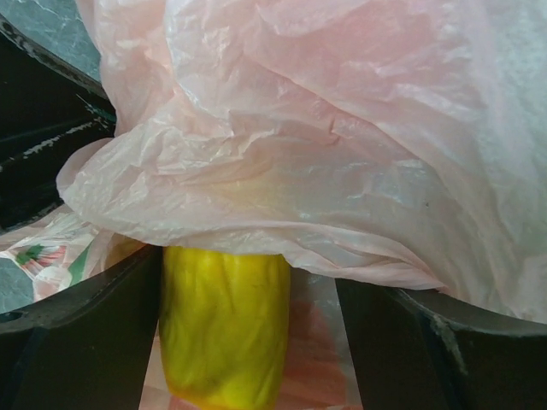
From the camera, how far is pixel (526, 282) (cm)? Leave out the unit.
12.7
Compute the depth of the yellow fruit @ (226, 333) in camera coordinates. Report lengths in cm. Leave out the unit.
11.0
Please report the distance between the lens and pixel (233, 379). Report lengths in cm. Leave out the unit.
11.1
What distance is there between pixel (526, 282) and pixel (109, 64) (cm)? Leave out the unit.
15.2
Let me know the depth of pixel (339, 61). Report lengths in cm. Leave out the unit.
11.3
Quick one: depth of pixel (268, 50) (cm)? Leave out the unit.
10.6
